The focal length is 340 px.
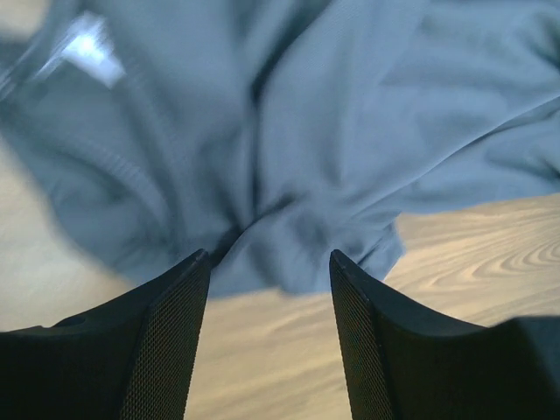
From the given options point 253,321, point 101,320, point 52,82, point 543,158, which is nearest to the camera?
point 101,320

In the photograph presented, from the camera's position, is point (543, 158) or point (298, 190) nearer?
point (298, 190)

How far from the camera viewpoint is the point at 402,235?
25.9 cm

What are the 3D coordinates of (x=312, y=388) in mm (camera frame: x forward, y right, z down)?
(266, 24, 137)

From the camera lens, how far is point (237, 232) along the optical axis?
205 mm

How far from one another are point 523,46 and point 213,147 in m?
0.212

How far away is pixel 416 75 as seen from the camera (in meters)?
0.204

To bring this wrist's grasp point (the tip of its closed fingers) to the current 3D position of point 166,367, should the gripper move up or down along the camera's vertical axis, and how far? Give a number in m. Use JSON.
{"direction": "down", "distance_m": 0.023}

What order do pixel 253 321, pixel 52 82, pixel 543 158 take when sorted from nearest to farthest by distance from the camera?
1. pixel 52 82
2. pixel 253 321
3. pixel 543 158

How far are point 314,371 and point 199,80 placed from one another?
220 millimetres

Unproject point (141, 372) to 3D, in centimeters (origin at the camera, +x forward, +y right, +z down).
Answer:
(7.8, -3.2, 3.6)

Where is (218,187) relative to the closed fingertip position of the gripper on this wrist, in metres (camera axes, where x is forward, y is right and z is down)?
(0.037, -0.028, -0.033)

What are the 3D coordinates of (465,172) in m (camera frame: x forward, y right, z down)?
(0.250, 0.135, -0.030)

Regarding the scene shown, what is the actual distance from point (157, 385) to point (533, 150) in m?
0.310

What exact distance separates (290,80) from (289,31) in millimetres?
23

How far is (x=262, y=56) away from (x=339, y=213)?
99 millimetres

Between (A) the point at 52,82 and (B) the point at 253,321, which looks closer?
(A) the point at 52,82

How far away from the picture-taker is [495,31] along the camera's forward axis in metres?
0.210

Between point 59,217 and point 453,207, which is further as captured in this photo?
point 453,207

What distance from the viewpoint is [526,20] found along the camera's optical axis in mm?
214

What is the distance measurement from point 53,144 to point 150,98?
52 millimetres

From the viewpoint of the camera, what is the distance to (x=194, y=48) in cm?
15.5

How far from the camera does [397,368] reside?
0.199ft

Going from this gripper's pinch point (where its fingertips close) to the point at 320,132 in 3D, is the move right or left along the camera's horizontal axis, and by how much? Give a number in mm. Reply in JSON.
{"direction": "right", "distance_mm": 27}

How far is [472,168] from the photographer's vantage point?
25.1 cm

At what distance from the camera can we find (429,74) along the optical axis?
208mm

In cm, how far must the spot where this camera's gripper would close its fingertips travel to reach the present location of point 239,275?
6.8
